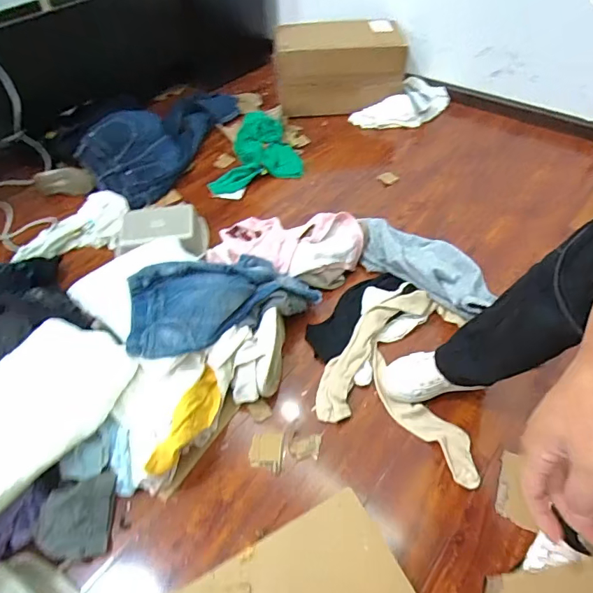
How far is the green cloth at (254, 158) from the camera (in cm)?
156.8
